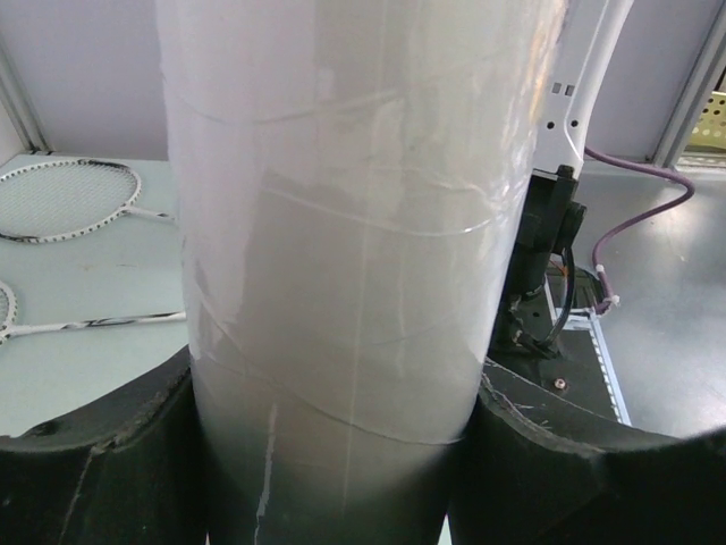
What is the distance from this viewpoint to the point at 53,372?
444 millimetres

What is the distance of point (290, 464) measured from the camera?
0.077 meters

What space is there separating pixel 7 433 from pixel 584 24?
577mm

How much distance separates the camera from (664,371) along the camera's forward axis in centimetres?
45.8

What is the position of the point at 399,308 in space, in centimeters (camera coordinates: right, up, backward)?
(0.5, -0.5, -6.5)

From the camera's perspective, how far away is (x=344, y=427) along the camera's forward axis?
7.3 centimetres

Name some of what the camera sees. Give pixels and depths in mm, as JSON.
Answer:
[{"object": "tube", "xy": [346, 227], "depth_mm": 59}]

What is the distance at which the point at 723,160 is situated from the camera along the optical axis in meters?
0.753

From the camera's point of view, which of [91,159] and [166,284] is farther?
[91,159]

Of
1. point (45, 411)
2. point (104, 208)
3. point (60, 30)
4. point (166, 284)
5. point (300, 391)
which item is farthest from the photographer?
point (60, 30)

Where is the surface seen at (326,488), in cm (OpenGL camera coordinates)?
(-0.6, -3.5, -7.8)

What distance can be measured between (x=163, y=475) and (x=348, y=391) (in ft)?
0.114

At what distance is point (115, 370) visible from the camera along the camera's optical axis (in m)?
0.448

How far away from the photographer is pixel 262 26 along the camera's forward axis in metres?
0.051

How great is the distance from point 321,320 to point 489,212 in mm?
26

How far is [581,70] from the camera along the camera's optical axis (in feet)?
1.287

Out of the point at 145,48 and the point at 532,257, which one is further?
the point at 145,48

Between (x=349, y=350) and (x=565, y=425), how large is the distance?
3.5 centimetres
